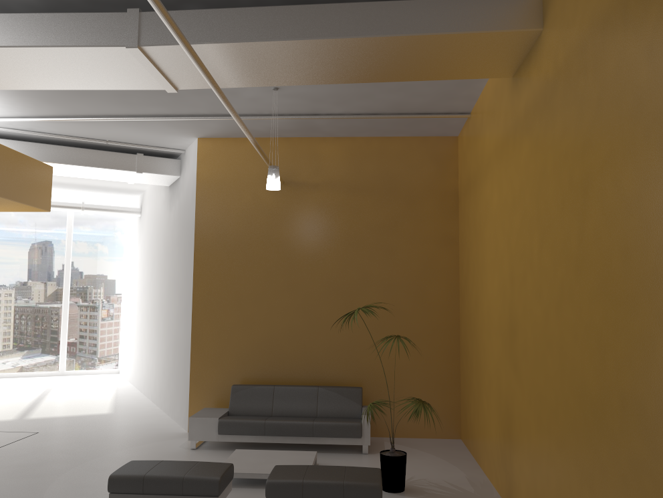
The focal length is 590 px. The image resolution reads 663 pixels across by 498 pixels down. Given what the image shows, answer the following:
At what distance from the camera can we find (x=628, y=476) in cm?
310

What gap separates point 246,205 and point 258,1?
4381mm

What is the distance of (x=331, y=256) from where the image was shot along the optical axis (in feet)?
29.5

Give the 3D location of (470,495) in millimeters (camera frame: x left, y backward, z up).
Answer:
(-1419, -6074, -2519)

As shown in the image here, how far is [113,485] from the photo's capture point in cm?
522

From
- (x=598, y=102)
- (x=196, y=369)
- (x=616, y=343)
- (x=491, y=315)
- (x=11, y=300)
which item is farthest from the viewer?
(x=11, y=300)

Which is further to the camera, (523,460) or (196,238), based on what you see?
(196,238)

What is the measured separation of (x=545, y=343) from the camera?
14.9ft

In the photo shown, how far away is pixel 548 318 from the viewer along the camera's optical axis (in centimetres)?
449

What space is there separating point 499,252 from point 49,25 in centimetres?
467

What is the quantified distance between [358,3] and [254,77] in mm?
1285

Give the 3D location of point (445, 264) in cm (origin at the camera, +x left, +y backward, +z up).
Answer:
(-170, -887, -23)

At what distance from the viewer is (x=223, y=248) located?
9092 mm

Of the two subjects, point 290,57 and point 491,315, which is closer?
point 290,57

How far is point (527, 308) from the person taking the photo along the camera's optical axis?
16.6 ft

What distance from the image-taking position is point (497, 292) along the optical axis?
20.5 ft

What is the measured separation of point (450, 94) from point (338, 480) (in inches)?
182

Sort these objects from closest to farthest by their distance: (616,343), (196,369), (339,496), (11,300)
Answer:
(616,343), (339,496), (196,369), (11,300)

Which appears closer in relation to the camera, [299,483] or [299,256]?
[299,483]

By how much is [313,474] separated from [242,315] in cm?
400

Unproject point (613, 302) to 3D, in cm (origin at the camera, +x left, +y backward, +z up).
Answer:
(-157, -330, -30)

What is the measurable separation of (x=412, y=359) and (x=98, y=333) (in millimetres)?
10346

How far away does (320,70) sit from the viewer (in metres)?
5.40
